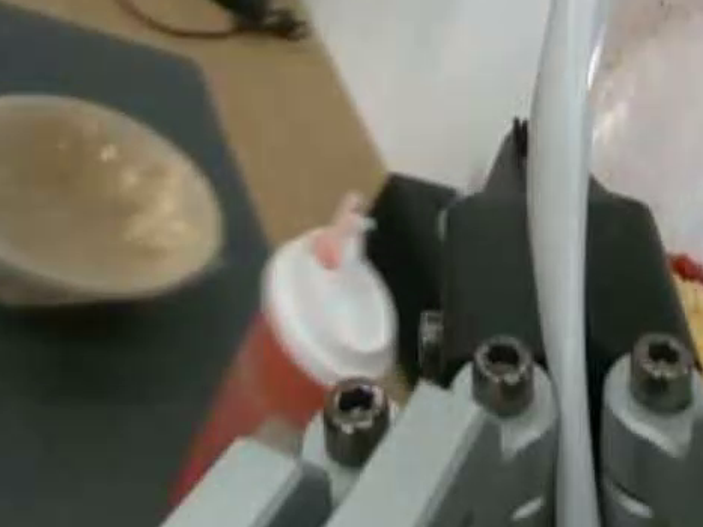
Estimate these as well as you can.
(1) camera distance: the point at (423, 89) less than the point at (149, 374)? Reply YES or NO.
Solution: NO.
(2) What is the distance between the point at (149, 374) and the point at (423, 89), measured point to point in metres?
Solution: 0.514 meters.
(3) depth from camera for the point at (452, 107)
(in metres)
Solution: 0.940 meters.
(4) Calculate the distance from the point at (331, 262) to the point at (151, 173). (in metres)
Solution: 0.241 meters.
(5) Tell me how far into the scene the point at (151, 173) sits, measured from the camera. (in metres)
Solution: 0.635 meters.
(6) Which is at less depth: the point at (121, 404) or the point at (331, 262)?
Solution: The point at (331, 262).
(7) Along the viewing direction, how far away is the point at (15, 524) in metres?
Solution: 0.491 meters.
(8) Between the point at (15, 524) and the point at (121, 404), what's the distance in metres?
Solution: 0.095 meters.
